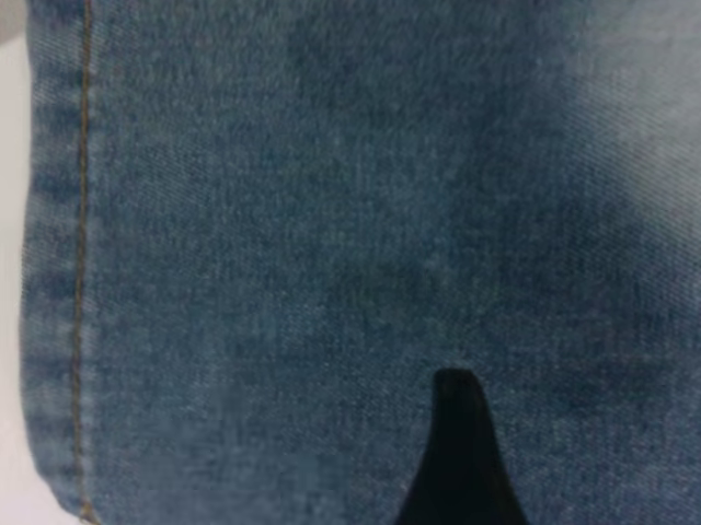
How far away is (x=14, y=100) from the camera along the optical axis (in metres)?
0.217

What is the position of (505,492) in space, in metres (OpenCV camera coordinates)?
(0.019, 0.029, 0.086)

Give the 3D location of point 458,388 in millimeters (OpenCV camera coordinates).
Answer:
(18, 21, 119)

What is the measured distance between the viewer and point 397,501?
0.585ft

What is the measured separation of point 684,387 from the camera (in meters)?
0.160

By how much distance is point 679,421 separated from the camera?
0.161 meters

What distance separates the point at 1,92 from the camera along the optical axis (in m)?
0.217

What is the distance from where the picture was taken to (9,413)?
0.233 meters

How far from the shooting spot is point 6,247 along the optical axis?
0.224 m

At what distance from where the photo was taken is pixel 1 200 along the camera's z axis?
22.2 cm

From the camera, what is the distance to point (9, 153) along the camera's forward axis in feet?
0.721

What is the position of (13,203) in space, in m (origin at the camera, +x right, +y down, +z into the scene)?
(-0.112, -0.022, 0.222)
